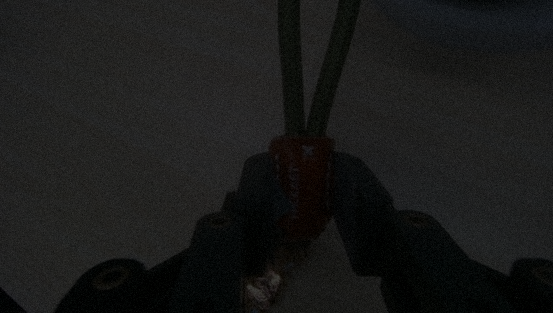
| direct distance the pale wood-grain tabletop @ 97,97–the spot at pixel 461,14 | 25.0 cm. |
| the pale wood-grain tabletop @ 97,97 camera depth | 21.1 cm. |
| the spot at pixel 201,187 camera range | 17.3 cm. |
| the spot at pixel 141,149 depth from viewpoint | 18.9 cm. |
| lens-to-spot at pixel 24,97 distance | 22.5 cm. |
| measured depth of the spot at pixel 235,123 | 18.3 cm. |
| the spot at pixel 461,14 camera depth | 16.5 cm. |
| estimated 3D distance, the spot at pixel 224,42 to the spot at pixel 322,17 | 7.2 cm. |
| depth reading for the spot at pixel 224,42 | 20.7 cm. |
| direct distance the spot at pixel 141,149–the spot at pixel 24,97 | 12.5 cm. |
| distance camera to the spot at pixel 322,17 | 19.9 cm. |
